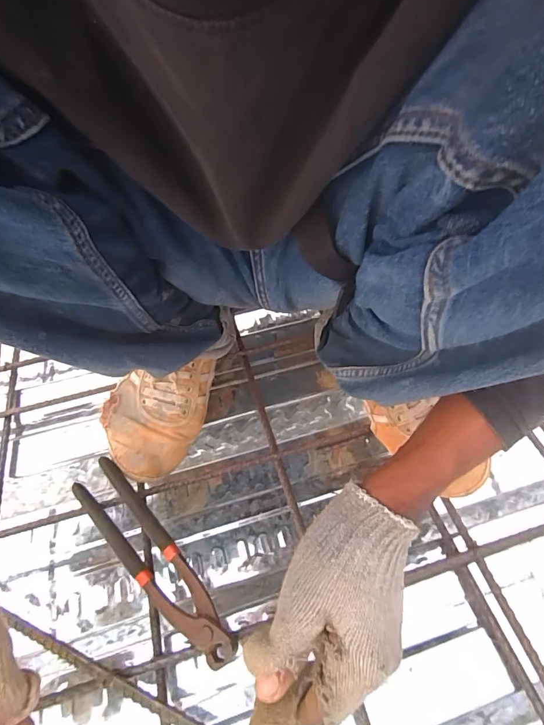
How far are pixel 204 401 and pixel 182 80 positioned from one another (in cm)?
35.0

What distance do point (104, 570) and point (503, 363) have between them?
0.456 m

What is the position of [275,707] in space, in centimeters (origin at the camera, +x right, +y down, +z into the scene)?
(0.2, 21.4, 25.2)

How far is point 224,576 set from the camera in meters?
0.444

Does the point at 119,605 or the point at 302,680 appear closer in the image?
the point at 302,680

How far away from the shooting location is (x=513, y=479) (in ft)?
1.794

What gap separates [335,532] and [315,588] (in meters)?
0.034

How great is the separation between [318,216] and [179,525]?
397mm

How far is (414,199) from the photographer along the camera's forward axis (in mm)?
151

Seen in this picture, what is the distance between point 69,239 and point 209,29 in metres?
0.108

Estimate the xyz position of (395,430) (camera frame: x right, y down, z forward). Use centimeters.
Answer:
(12.3, 6.8, 40.9)

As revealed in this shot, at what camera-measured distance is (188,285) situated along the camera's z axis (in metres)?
0.350

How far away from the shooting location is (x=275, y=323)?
0.658 m

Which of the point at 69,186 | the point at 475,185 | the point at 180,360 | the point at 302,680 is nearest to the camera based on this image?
the point at 475,185

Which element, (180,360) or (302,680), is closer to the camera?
(302,680)

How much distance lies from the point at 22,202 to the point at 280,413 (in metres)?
0.407

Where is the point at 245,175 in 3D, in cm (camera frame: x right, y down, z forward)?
(-1.3, -8.8, 19.1)

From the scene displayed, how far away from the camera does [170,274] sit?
0.317 metres

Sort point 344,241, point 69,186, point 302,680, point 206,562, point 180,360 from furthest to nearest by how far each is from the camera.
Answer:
point 206,562 → point 180,360 → point 302,680 → point 344,241 → point 69,186

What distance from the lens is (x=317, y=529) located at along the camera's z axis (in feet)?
0.874

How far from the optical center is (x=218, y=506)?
484 millimetres

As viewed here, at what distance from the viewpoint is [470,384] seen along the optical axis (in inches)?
7.95
